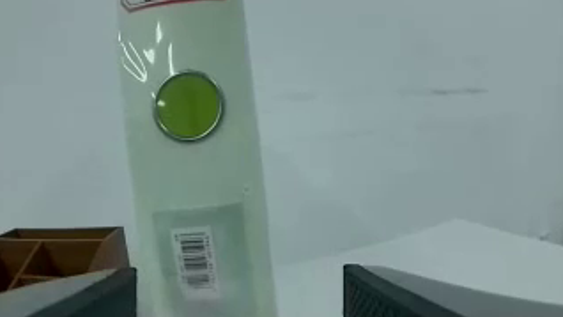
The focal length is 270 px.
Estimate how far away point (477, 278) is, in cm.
26.5
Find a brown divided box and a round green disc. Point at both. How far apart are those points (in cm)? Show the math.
Brown divided box: at (15, 259), depth ≈ 27.3 cm
Round green disc: at (186, 101), depth ≈ 10.1 cm
Offset in the image plane ≈ 33.3 cm
Depth offset = 27.3 - 10.1 = 17.2 cm
Total distance = √(offset in the image plane² + depth offset²) = √(33.3² + 17.2²) = 37.5 cm
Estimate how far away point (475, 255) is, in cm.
31.9
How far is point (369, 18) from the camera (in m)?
0.665
